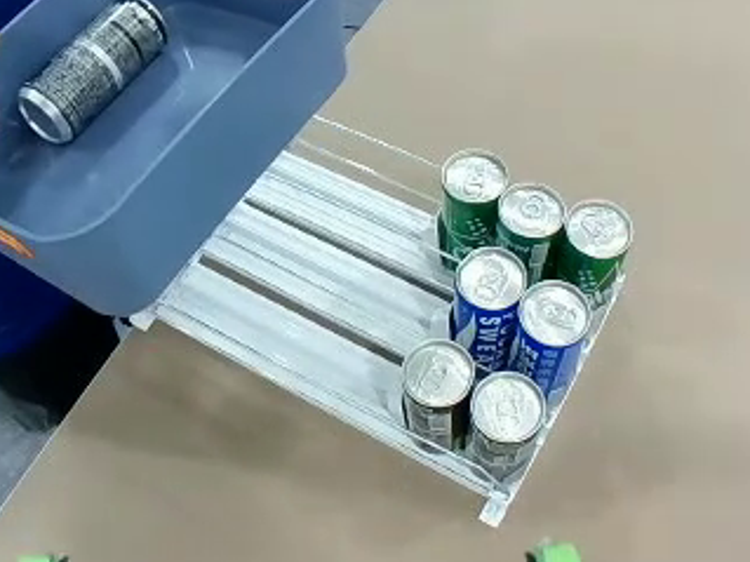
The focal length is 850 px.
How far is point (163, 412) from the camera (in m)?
0.737
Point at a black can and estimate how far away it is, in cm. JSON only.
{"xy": [59, 102], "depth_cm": 54.8}
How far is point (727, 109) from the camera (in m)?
0.806
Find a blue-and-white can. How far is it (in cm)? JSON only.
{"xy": [551, 309], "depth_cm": 57.7}
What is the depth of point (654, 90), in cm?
82.8
